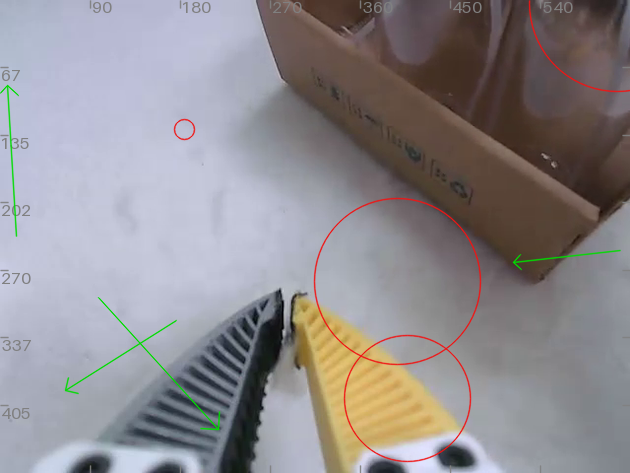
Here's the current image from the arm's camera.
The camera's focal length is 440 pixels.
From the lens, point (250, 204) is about 0.201 m away.
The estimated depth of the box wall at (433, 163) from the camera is 0.165 m.
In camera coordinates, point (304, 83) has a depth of 0.211 m.
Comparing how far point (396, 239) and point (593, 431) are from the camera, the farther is point (396, 239).
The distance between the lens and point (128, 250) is 0.200 m.
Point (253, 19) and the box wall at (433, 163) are 0.162 m apart.
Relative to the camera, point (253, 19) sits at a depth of 0.263 m.
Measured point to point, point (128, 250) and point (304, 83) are 0.112 m apart.
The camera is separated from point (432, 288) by 0.170 m.
